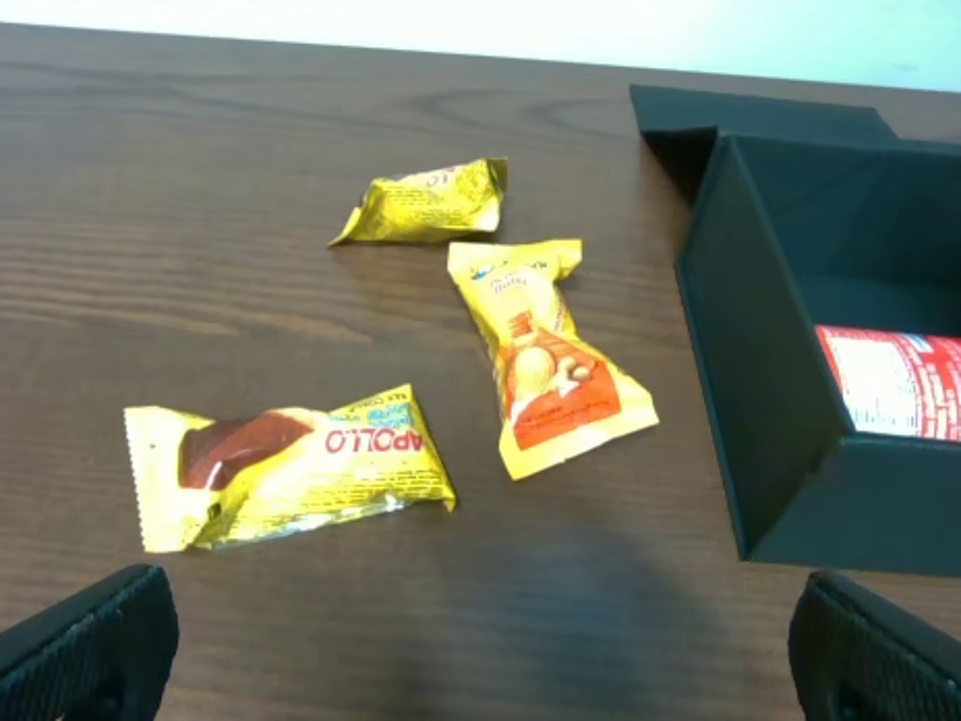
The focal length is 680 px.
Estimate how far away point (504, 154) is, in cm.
45.1
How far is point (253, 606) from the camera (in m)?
0.227
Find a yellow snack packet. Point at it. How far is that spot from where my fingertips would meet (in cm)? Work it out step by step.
Where the fingertips would meet: at (471, 603), depth: about 9.5 cm
Yellow snack packet: at (440, 206), depth: about 35.9 cm
Ahead = object depth - fingertip depth = 35.9 - 9.5 = 26.4 cm
Right of the fingertips: about -2.0 cm
Down from the fingertips: about -11.9 cm
Distance = sqrt(ahead^2 + right^2 + down^2) = sqrt(26.4^2 + (-2.0)^2 + (-11.9)^2) = 29.0 cm
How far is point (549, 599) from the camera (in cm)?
23.5
